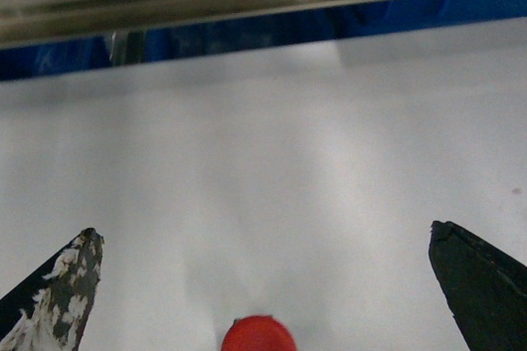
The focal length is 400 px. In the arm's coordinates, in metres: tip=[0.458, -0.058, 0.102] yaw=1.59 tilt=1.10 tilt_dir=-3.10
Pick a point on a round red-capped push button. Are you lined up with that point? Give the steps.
Round red-capped push button: pixel (258, 350)
Where the gripper would land, going straight down: (268, 318)
Error right in the picture ≈ -0.005 m
Error up in the picture ≈ -0.014 m
Picture right, in the arm's axes = (cos(yaw), sin(yaw)) = (cos(1.59), sin(1.59)) = (-0.019, 1.000)
Picture up, in the arm's axes = (-sin(yaw), cos(yaw)) = (-1.000, -0.019)
Move = error right * picture right + error up * picture up = -0.005 * (-0.019, 1.000) + (-0.014) * (-1.000, -0.019) = (0.014, -0.005) m
New position = tip + move = (0.458, -0.058) + (0.014, -0.005) = (0.472, -0.063) m
Length of the move = sqrt(0.014^2 + (-0.005)^2) = 0.015 m
Lined up (within 0.02 m)? 0.015 < 0.02, so yes
